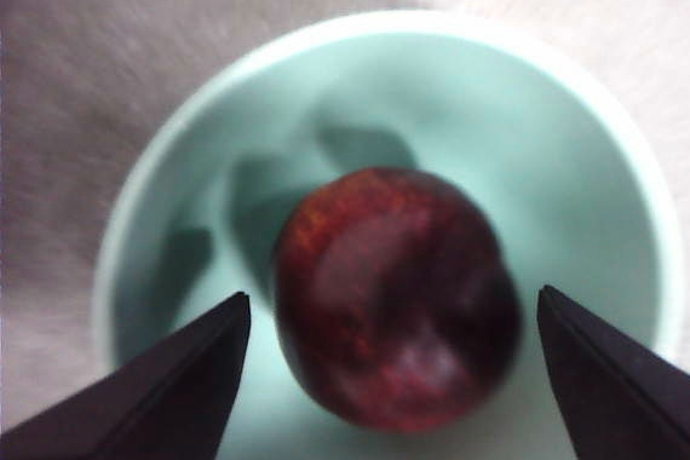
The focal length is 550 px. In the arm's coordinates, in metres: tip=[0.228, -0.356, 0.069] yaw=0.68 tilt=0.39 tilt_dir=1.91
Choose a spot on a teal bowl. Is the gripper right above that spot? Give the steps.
Teal bowl: pixel (551, 142)
Going straight down, the gripper lands at: (400, 304)
Offset right in the picture ~ 0.039 m
Offset up in the picture ~ 0.037 m
Picture right, in the arm's axes = (cos(yaw), sin(yaw)) = (cos(0.68), sin(0.68)) = (0.778, 0.629)
Picture up, in the arm's axes = (-sin(yaw), cos(yaw)) = (-0.629, 0.778)
Move = offset right * picture right + offset up * picture up = 0.039 * (0.778, 0.629) + 0.037 * (-0.629, 0.778) = (0.007, 0.053) m
Goal = tip + move = (0.228, -0.356) + (0.007, 0.053) = (0.235, -0.303) m
Distance to move = sqrt(0.007**2 + 0.053**2) = 0.053 m
Lined up (within 0.02 m)? 0.053 >= 0.02, so no
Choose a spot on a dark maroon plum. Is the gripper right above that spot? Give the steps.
Dark maroon plum: pixel (394, 299)
Going straight down, the gripper lands at: (400, 304)
Offset right in the picture ~ -0.003 m
Offset up in the picture ~ 0.004 m
Picture right, in the arm's axes = (cos(yaw), sin(yaw)) = (cos(0.68), sin(0.68)) = (0.778, 0.629)
Picture up, in the arm's axes = (-sin(yaw), cos(yaw)) = (-0.629, 0.778)
Move = offset right * picture right + offset up * picture up = -0.003 * (0.778, 0.629) + 0.004 * (-0.629, 0.778) = (-0.005, 0.001) m
Goal = tip + move = (0.228, -0.356) + (-0.005, 0.001) = (0.223, -0.355) m
Distance to move = sqrt((-0.005)**2 + 0.001**2) = 0.005 m
Lined up (within 0.02 m)? 0.005 < 0.02, so yes
